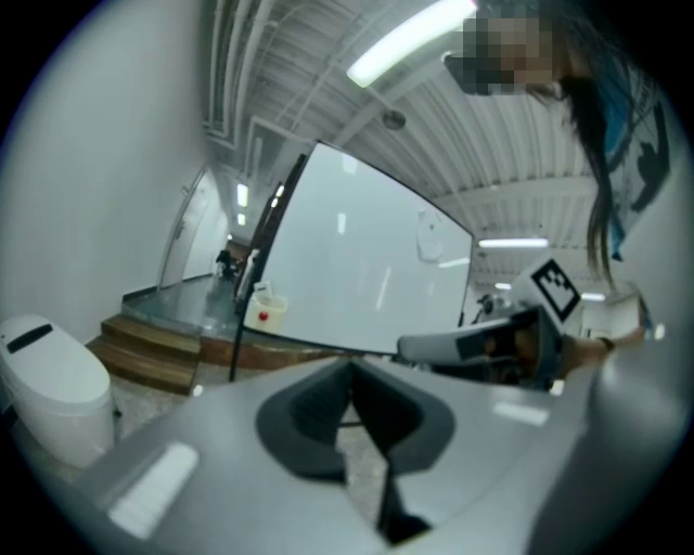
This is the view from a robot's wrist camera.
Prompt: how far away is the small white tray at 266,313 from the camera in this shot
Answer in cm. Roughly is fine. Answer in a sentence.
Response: Looking through the camera, the small white tray at 266,313 is about 49 centimeters away.

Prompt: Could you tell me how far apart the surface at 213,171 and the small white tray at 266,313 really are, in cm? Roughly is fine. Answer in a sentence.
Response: From the surface at 213,171 to the small white tray at 266,313 it is 349 centimeters.

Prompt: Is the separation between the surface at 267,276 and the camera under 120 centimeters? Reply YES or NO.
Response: YES

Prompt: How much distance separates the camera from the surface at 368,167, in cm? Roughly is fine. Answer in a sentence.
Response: The surface at 368,167 appears at a camera distance of 74 centimeters.

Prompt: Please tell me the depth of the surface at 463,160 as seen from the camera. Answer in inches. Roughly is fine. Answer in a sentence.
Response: The camera is separated from the surface at 463,160 by 59 inches.

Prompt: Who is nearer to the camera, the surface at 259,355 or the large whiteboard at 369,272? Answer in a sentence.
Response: Of the surface at 259,355 and the large whiteboard at 369,272, the lower depth value goes to the large whiteboard at 369,272.

